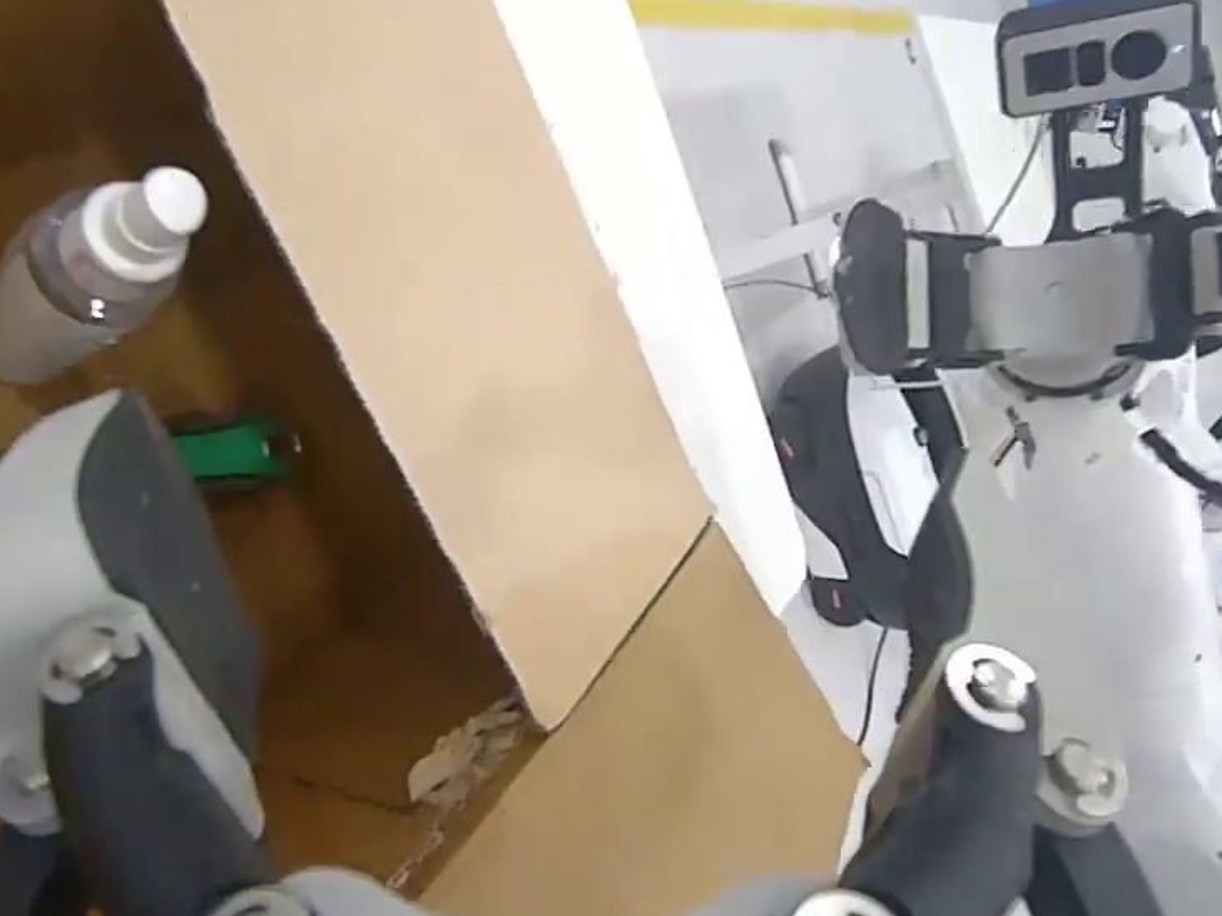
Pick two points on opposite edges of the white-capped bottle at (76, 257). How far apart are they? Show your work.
True span ≈ 3.8 cm
Endpoints: (44, 208), (126, 332)
Span in the image = √((126 − 44)² + (332 − 208)²) = 149 px
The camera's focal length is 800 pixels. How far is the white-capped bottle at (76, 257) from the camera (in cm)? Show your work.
Distance from the camera = focal length × true span / span in the image = 800 × 3.8 / 149 = 20.4 cm
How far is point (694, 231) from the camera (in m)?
0.652
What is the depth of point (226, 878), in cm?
6.6
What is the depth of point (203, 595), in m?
0.100
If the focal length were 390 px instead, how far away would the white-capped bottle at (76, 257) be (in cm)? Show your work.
Distance from the camera = focal length × true span / span in the image = 390 × 3.8 / 149 = 9.9 cm
